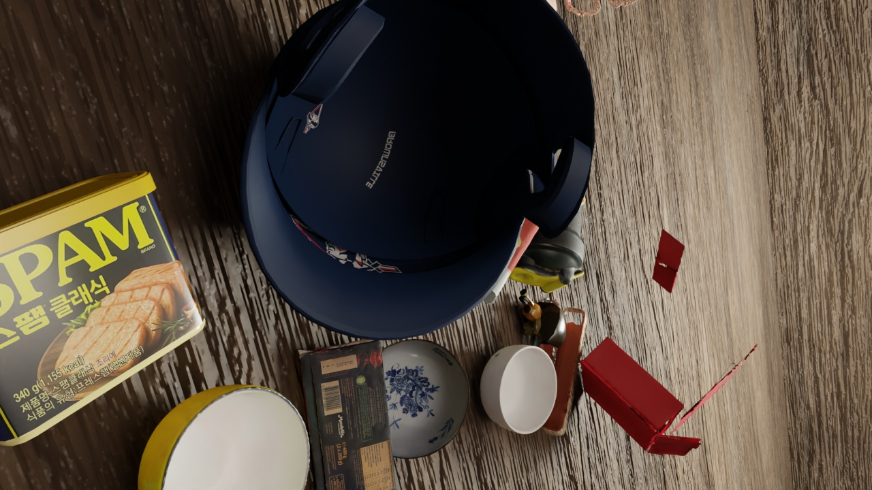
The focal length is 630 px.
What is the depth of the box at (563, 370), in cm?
86.9
